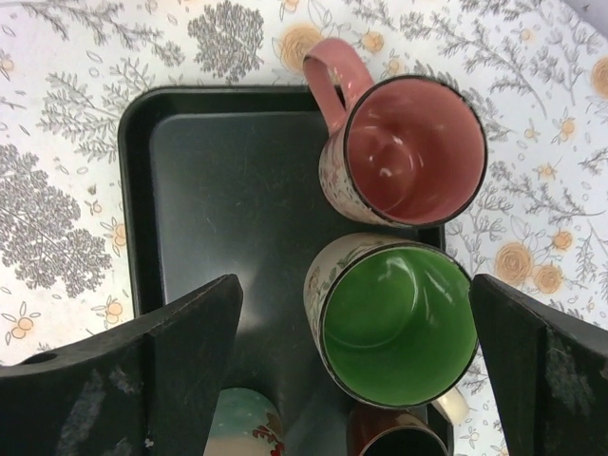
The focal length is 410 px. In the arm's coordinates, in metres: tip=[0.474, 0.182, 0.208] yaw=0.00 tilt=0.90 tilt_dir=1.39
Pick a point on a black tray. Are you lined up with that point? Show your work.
Black tray: pixel (231, 214)
Where the gripper would land if lowered straight down: (307, 255)
Gap right in the picture ≈ -0.060 m
Gap up in the picture ≈ 0.034 m
Picture right, in the arm's axes = (cos(yaw), sin(yaw)) = (cos(0.00), sin(0.00)) = (1.000, 0.000)
Picture up, in the arm's axes = (-sin(yaw), cos(yaw)) = (0.000, 1.000)
Move = gap right · picture right + gap up · picture up = -0.060 · (1.000, 0.000) + 0.034 · (0.000, 1.000) = (-0.060, 0.034) m
Target = tip + move = (0.474, 0.182) + (-0.060, 0.034) = (0.414, 0.216) m
Distance to move = √((-0.060)² + 0.034²) = 0.069 m
Lined up (within 0.02 m)? 0.069 ≥ 0.02, so no
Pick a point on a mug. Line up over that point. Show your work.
Mug: pixel (405, 151)
Where the gripper would land if lowered straight down: (307, 255)
Gap right in the picture ≈ 0.080 m
Gap up in the picture ≈ 0.085 m
Picture right, in the arm's axes = (cos(yaw), sin(yaw)) = (cos(0.00), sin(0.00)) = (1.000, 0.000)
Picture up, in the arm's axes = (-sin(yaw), cos(yaw)) = (0.000, 1.000)
Move = gap right · picture right + gap up · picture up = 0.080 · (1.000, 0.000) + 0.085 · (0.000, 1.000) = (0.080, 0.085) m
Target = tip + move = (0.474, 0.182) + (0.080, 0.085) = (0.554, 0.267) m
Distance to move = √(0.080² + 0.085²) = 0.117 m
Lined up to begin with (within 0.02 m)? 0.117 ≥ 0.02, so no
